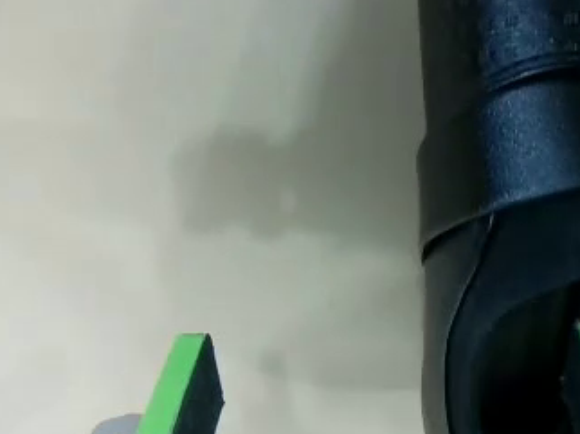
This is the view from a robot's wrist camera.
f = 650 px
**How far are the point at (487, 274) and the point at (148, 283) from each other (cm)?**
Straight line: 14.1 cm.

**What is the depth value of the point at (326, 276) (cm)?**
I'd say 22.1 cm.

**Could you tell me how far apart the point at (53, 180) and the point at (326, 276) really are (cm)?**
Best guess: 9.8 cm.

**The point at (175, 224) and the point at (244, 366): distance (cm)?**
Looks like 6.2 cm.

